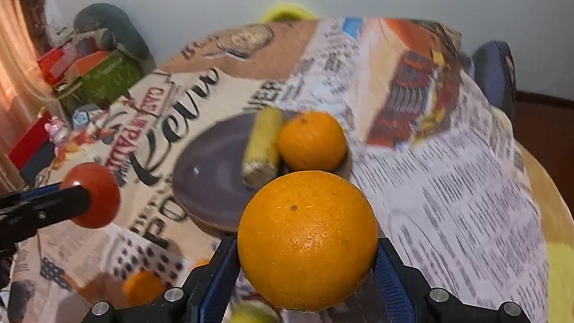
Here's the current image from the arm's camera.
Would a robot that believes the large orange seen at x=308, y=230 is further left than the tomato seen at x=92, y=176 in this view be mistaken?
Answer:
yes
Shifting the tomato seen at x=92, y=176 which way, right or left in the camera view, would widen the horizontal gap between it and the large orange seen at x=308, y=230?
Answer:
left
